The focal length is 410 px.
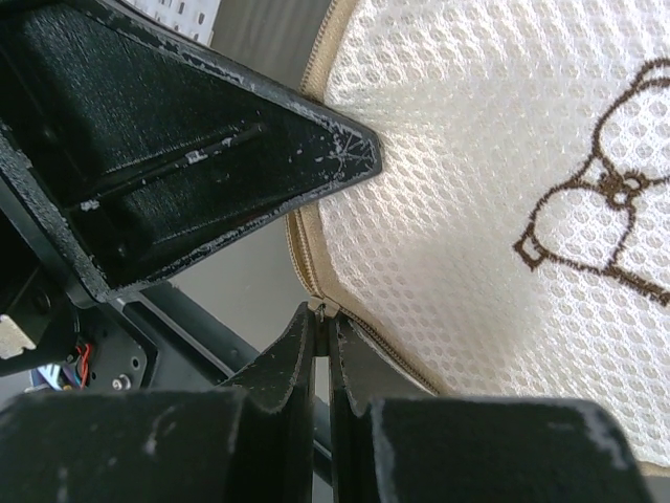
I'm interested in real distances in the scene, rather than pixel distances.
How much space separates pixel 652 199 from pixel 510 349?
0.169ft

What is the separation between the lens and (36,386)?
387 millimetres

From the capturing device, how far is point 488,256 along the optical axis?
115 millimetres

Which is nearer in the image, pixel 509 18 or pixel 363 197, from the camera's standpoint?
pixel 509 18

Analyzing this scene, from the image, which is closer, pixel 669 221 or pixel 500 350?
pixel 669 221

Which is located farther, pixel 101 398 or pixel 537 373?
pixel 537 373

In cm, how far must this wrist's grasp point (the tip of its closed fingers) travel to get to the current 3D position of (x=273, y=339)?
10.5

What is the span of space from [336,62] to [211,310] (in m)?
0.196

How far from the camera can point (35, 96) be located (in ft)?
0.274

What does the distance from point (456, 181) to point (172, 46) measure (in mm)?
78

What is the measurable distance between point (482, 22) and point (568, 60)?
2.3cm

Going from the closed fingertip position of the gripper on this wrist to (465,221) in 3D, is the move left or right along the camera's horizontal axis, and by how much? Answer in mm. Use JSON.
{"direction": "right", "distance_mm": 40}

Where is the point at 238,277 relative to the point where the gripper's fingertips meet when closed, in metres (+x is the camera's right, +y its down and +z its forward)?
(-0.056, -0.006, 0.105)

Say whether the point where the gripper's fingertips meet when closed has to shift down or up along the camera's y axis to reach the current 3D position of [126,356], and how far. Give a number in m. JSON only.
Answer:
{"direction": "down", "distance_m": 0.056}

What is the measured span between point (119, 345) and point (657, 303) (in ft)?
1.061

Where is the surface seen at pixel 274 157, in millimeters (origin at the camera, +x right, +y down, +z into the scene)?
(-16, -26, 110)

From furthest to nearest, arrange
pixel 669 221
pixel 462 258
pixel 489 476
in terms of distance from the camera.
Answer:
1. pixel 462 258
2. pixel 669 221
3. pixel 489 476

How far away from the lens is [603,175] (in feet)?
0.322

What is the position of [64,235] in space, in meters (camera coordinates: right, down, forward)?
(-0.062, -0.005, 0.093)

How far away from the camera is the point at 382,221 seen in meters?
0.122

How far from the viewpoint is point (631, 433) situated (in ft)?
0.353

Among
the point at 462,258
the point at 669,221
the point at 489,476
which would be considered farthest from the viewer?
the point at 462,258

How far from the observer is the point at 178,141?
98mm

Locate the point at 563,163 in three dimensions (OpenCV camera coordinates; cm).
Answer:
(5.7, -2.3, 10.1)

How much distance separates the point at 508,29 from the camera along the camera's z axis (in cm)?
9.9

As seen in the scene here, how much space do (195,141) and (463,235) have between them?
2.97 inches

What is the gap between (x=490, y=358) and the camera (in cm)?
11.9
